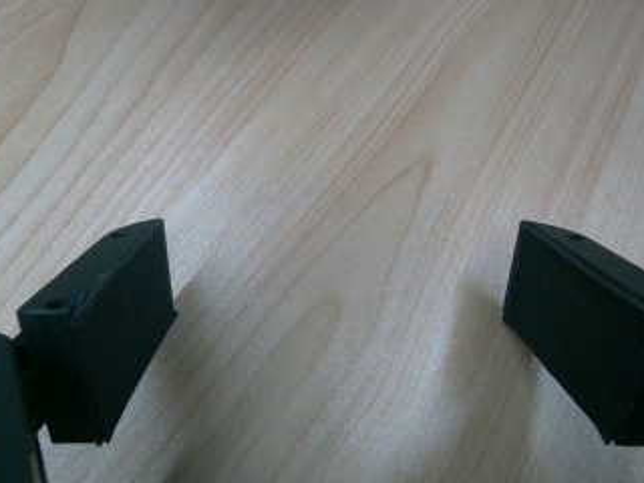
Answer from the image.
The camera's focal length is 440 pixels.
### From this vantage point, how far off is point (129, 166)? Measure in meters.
Around 0.119m.

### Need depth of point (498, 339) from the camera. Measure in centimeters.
Around 10.2cm.

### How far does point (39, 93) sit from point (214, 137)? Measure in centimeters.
I get 5.8cm.

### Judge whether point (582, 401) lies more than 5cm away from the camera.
yes

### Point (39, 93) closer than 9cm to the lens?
no

